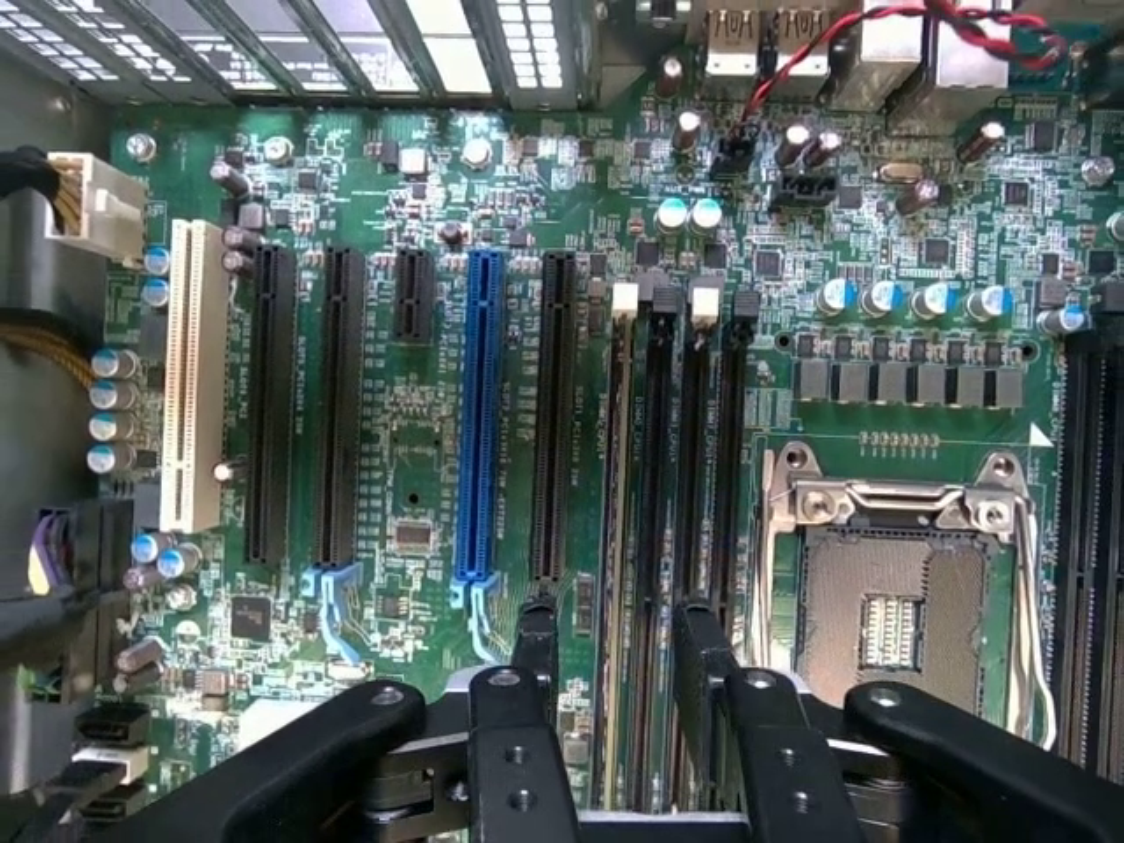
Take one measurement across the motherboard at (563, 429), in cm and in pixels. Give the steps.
Actual size ≈ 26.4 cm
Edge pixels: (135, 416), (1060, 446)
Size in pixels = √((1060 − 135)² + (446 − 416)²) = 925 px
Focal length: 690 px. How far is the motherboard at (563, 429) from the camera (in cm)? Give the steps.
Depth = focal length × actual size / size in pixels = 690 × 26.4 / 925 = 19.7 cm
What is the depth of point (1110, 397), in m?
0.186
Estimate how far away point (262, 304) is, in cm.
19.1
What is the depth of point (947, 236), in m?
0.190
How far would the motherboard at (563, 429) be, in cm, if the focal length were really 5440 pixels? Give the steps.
Depth = focal length × actual size / size in pixels = 5440 × 26.4 / 925 = 155.3 cm
